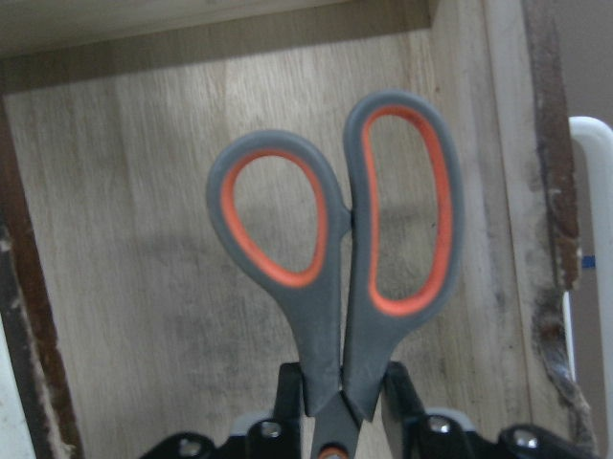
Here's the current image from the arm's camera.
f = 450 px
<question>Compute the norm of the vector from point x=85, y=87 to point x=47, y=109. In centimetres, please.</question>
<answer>~2.2 centimetres</answer>
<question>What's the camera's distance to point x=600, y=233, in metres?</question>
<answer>~0.180 metres</answer>
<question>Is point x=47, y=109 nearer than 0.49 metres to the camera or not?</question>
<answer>yes</answer>
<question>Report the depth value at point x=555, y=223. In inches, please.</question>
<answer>~5.8 inches</answer>
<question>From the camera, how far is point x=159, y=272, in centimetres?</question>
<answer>~21.8 centimetres</answer>
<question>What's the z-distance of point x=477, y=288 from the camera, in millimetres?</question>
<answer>~201 millimetres</answer>
